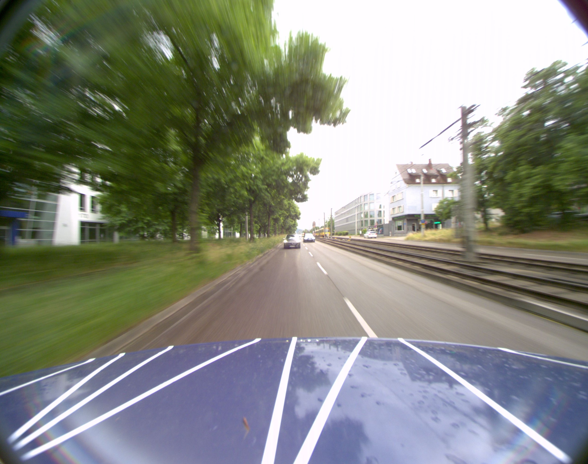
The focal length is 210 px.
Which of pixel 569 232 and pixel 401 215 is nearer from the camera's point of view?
pixel 569 232

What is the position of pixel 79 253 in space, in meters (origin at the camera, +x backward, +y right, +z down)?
(-10.60, -11.10, 0.97)

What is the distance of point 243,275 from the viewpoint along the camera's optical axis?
8.16m

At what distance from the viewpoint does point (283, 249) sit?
70.0ft

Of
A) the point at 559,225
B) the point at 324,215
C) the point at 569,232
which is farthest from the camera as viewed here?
the point at 324,215

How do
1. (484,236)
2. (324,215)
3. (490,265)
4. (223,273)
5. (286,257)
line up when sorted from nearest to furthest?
(223,273)
(490,265)
(286,257)
(484,236)
(324,215)

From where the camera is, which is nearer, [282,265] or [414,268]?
[414,268]

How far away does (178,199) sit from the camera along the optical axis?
17.2 meters

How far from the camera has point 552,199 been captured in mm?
16806

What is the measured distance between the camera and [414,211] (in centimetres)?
4566

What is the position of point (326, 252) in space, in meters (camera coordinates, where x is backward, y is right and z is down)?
(-16.58, 2.50, 1.47)

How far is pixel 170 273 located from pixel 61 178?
32.4ft

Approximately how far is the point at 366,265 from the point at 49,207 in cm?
3531

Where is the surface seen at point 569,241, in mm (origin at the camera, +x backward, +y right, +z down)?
(-14044, 18668, 498)

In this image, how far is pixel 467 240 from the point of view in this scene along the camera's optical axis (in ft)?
31.4

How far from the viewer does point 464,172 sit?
963cm

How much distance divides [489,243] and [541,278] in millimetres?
17074

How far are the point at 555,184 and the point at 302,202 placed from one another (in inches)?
766

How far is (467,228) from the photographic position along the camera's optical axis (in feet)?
30.7

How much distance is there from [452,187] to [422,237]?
73.5 ft

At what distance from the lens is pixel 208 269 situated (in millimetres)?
7056

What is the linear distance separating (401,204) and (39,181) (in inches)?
2111

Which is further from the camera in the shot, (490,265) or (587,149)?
(587,149)
